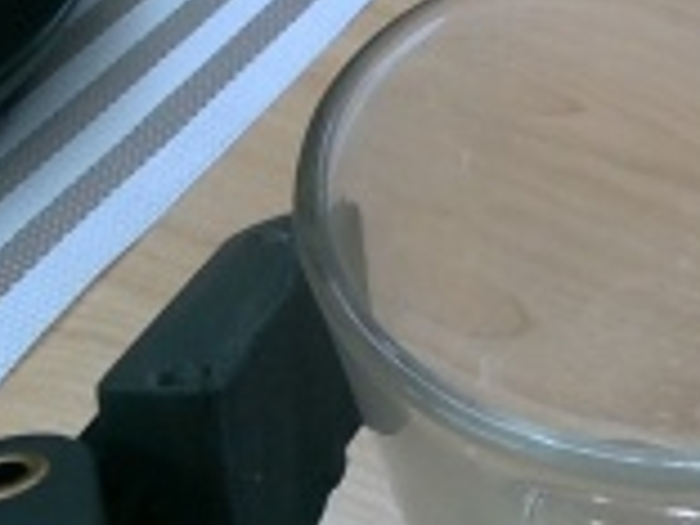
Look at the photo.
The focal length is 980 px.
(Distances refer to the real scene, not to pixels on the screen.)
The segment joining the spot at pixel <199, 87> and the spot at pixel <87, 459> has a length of 21 cm.
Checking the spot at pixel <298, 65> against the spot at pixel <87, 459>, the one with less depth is the spot at pixel <87, 459>.
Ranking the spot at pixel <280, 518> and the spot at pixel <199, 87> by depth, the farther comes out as the spot at pixel <199, 87>.
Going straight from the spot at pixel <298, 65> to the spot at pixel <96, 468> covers 21 cm.
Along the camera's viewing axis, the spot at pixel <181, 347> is 8 cm out.
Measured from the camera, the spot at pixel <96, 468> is 7 cm away.
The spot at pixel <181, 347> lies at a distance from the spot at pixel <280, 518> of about 2 cm.
